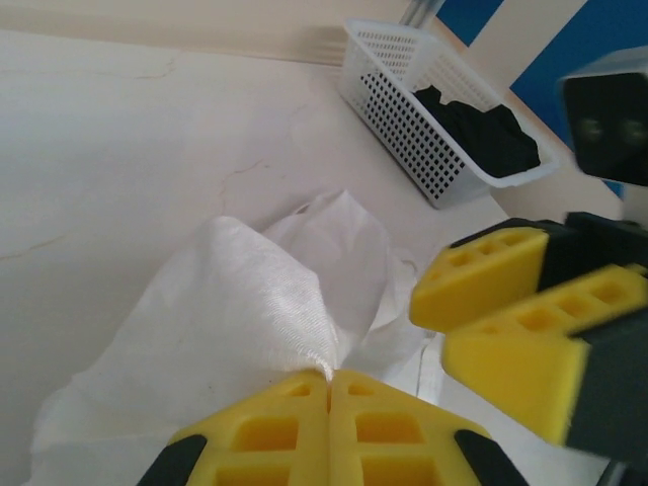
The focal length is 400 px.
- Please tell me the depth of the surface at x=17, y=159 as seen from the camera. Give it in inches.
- Measured from the camera, the surface at x=17, y=159 is 13.4 inches away.
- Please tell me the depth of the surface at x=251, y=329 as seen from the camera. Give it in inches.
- Measured from the camera, the surface at x=251, y=329 is 4.7 inches away.
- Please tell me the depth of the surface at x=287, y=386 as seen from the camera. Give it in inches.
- Measured from the camera, the surface at x=287, y=386 is 3.2 inches away.
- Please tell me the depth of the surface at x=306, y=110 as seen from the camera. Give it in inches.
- Measured from the camera, the surface at x=306, y=110 is 23.2 inches away.
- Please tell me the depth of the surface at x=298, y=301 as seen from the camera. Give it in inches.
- Measured from the camera, the surface at x=298, y=301 is 4.9 inches away.
